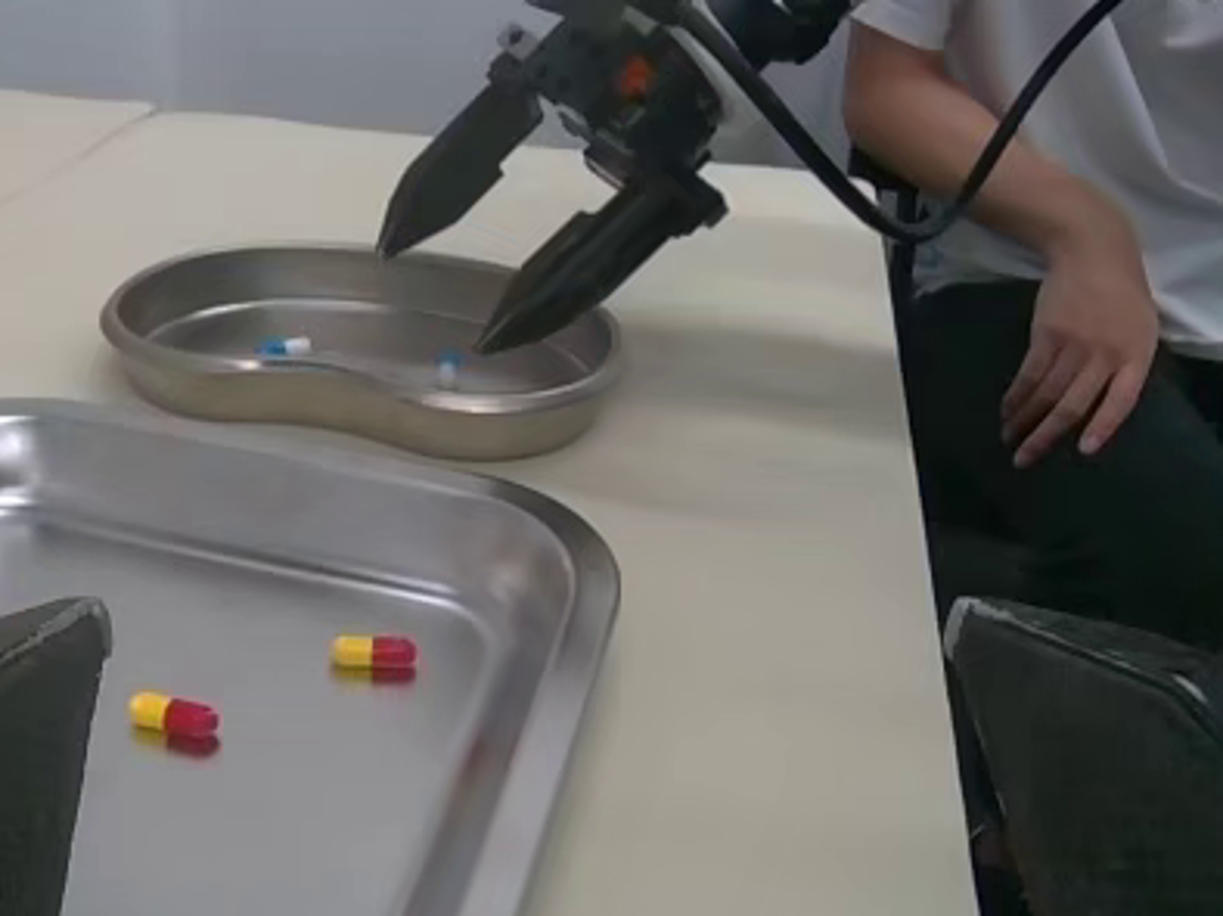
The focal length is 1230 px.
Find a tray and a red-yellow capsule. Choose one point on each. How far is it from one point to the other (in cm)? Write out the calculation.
Tray: at (190, 321), depth ≈ 44.7 cm
Red-yellow capsule: at (355, 653), depth ≈ 29.2 cm
Difference across the image ≈ 12.6 cm
Depth difference = 44.7 − 29.2 = 15.5 cm
Straight-line distance = √(difference across the image² + depth difference²) = √(12.6² + 15.5²) = 20.0 cm
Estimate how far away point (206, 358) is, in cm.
37.8
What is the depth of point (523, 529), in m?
0.307
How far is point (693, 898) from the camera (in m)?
0.241
